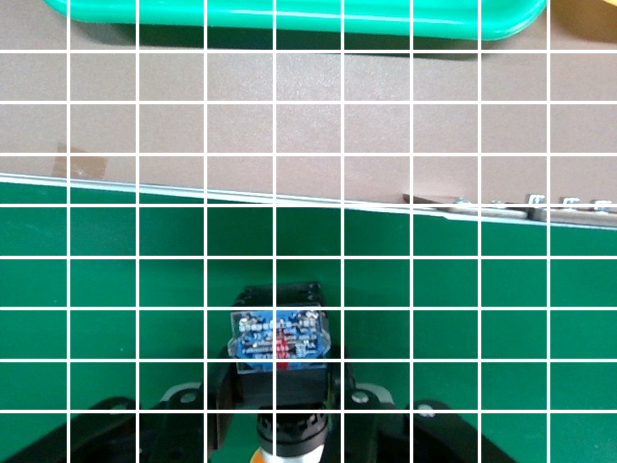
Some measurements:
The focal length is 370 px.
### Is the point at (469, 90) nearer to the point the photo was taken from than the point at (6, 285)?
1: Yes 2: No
2: No

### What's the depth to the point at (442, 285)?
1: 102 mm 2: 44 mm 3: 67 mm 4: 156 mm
4: 156 mm

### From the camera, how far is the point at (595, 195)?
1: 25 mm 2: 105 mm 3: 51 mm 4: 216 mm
4: 216 mm

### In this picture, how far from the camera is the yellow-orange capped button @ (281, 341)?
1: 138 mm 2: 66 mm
1: 138 mm

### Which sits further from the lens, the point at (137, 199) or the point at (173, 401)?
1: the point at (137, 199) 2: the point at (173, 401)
1: the point at (137, 199)

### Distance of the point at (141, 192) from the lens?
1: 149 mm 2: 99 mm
1: 149 mm

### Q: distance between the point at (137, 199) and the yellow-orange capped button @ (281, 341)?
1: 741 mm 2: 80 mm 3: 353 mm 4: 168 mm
2: 80 mm

